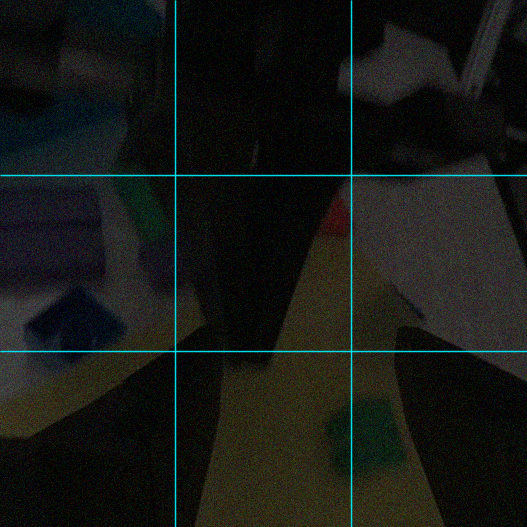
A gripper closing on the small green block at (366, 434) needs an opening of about 1.4 inches.
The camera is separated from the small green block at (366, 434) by 8.7 inches.
